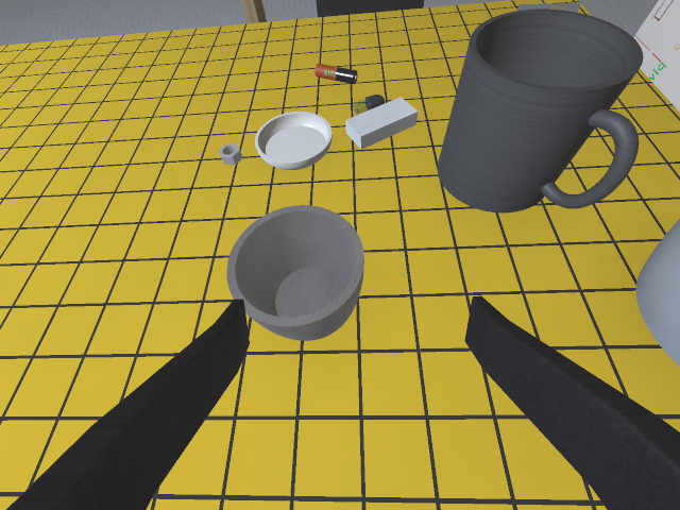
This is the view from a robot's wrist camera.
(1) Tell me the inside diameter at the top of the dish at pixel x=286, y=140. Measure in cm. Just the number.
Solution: 7.0
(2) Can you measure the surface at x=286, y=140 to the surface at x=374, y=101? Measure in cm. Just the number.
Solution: 10.2
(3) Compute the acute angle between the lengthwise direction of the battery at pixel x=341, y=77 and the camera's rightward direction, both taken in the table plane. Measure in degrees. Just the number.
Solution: 26
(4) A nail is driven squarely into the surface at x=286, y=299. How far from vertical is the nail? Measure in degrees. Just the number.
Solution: 0
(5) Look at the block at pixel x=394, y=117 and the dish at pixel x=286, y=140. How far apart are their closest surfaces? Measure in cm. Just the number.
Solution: 1.6
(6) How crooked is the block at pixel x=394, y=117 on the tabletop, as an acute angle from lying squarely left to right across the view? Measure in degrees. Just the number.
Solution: 29
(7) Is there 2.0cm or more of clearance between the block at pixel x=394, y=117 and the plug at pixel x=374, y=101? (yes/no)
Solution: no
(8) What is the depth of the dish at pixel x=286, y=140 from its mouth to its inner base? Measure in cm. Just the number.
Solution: 1.2
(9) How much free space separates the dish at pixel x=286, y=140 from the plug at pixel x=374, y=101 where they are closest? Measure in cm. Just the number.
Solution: 4.0
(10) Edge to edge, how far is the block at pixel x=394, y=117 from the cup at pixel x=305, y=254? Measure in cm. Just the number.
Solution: 12.6
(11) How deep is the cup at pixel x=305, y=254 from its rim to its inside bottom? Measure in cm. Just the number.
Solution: 5.8
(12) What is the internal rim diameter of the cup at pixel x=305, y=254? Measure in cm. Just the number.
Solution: 6.9
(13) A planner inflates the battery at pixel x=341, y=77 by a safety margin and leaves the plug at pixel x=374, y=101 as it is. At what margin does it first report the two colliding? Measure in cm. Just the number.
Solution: 3.9
